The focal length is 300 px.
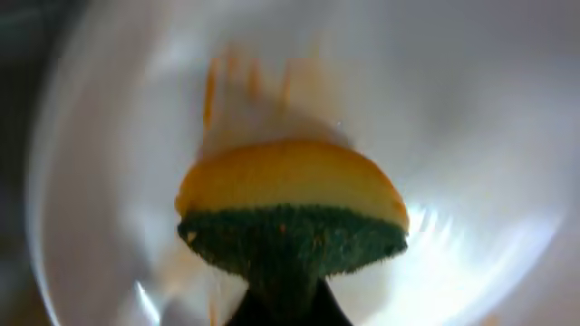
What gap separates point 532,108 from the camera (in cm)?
9.3

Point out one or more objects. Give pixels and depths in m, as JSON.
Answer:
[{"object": "sponge", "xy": [290, 208], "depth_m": 0.072}]

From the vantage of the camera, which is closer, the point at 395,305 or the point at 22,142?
the point at 22,142

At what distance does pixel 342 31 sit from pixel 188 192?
0.060m

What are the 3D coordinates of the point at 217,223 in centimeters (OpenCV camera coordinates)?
(-1.8, 1.5, 7.3)

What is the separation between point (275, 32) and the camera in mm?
74

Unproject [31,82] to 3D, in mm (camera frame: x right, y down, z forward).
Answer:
(-63, -20, 71)

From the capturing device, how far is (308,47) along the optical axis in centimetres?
7.7

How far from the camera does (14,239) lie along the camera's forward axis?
0.271ft

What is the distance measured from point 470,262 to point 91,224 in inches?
5.24

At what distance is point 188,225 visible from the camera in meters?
0.076

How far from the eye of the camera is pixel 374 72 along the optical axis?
3.19 inches

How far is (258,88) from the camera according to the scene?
7.9 centimetres

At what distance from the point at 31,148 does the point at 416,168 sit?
10.9cm

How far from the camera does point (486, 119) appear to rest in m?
0.091

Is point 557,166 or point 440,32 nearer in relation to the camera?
point 440,32

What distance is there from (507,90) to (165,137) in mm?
102
